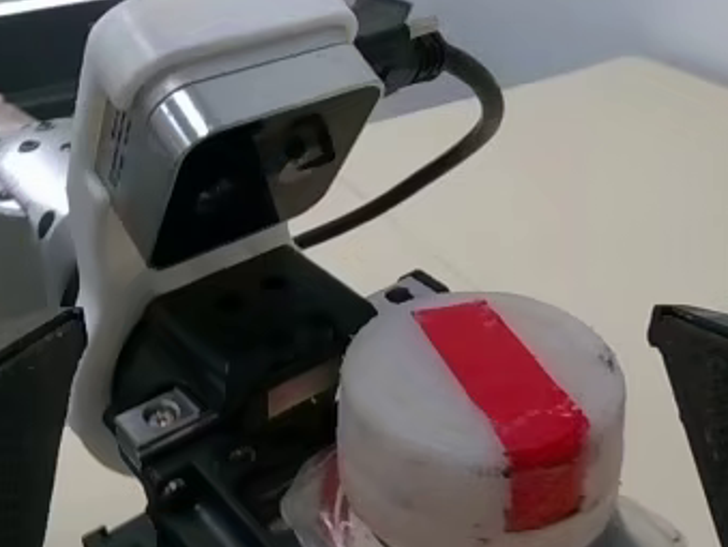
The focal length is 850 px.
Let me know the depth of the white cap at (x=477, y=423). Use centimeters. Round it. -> 9cm from the camera.
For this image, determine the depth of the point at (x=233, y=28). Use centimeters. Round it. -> The point at (x=233, y=28) sits about 13cm away.
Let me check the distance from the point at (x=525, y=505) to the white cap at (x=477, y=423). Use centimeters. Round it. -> They're about 1cm apart.
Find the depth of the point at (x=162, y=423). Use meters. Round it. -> Depth: 0.14m.
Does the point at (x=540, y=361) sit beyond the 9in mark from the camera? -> No.
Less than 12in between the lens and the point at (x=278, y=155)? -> Yes.
